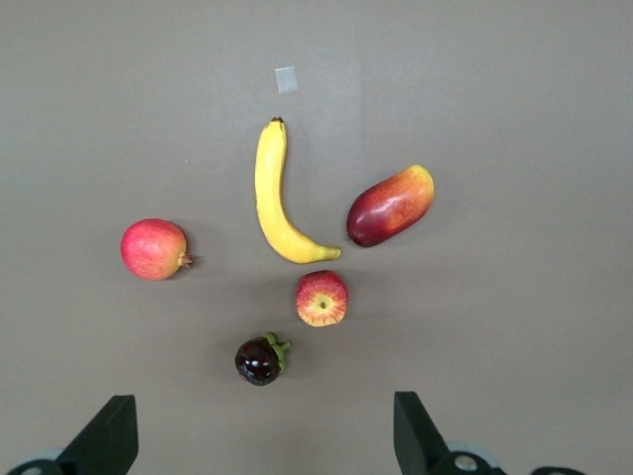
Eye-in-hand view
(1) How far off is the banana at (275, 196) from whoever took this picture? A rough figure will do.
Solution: Roughly 21 in.
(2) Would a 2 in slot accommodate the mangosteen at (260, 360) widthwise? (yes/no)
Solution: No.
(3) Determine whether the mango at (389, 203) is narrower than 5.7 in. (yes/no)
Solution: Yes.
